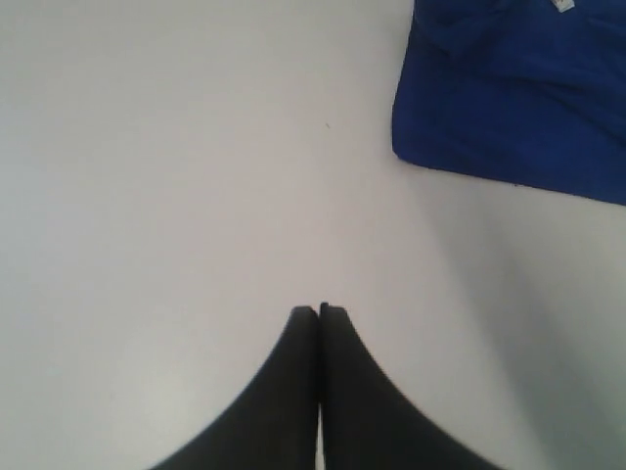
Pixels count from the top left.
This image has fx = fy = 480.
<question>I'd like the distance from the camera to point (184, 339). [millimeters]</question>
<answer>I'd estimate 368 millimeters.</answer>
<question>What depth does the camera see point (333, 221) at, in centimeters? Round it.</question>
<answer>Around 40 centimeters.</answer>
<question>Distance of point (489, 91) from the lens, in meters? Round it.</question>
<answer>I'd say 0.43 meters.</answer>
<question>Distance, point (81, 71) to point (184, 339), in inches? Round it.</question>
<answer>roughly 12 inches</answer>
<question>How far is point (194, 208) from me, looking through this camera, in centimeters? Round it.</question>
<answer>Its depth is about 41 centimeters.</answer>
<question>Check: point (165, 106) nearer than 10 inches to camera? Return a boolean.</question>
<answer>False</answer>
